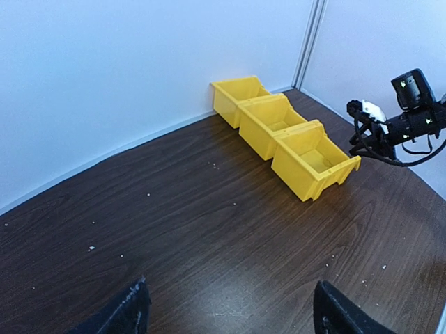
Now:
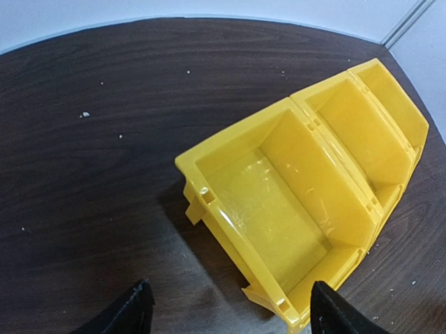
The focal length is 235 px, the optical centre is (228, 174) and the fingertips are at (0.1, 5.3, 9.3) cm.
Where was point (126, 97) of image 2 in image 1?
[115, 227]
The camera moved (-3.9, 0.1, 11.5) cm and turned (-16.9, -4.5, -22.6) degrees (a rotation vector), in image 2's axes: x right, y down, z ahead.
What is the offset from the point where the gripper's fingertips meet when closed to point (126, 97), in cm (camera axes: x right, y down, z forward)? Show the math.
Match in image 1: (115, 227)
Lens distortion: too large to triangulate
Depth ~ 24.7 cm
Right of the camera ~ -11.9 cm
Down from the camera ~ -8.9 cm
From the fingertips = (right, down, depth) - fingertips = (-11.9, -8.9, 24.7) - (0.1, 5.3, 9.3) = (-12.0, -14.2, 15.4) cm
Between the fingers? no
